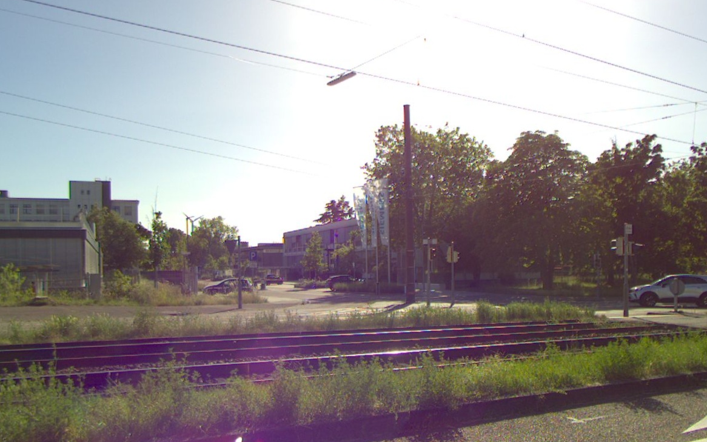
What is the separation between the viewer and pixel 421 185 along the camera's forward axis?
6037 centimetres

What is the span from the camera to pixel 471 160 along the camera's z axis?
65.4 m

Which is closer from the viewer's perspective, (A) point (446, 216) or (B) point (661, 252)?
(B) point (661, 252)

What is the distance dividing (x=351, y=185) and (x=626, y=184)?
80.6 feet

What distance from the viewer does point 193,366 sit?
838 cm

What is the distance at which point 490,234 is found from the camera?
49091mm

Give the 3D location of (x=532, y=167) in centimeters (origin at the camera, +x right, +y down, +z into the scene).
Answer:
(1398, -399, 4830)

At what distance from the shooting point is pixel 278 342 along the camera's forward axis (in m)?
10.9

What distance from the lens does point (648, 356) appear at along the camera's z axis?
27.5ft

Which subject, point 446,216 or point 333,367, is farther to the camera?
point 446,216

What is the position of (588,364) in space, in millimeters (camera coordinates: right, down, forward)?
(3000, 1767, 7733)

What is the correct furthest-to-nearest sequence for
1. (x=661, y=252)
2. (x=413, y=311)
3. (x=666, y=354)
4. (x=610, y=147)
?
(x=661, y=252) > (x=610, y=147) > (x=413, y=311) > (x=666, y=354)

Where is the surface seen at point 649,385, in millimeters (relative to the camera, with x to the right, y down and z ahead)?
(3805, 2044, 7812)

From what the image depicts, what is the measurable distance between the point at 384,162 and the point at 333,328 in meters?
54.1

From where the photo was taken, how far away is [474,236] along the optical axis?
50.6m

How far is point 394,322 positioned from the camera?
15.2 meters

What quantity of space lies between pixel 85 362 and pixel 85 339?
2.38 m

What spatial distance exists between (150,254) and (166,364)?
25.3 metres

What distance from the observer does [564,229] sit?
45.9 m

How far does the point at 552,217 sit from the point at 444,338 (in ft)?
116

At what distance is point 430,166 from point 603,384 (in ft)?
177

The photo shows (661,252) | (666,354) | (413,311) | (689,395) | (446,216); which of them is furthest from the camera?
(446,216)

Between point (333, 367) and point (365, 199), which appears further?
point (365, 199)
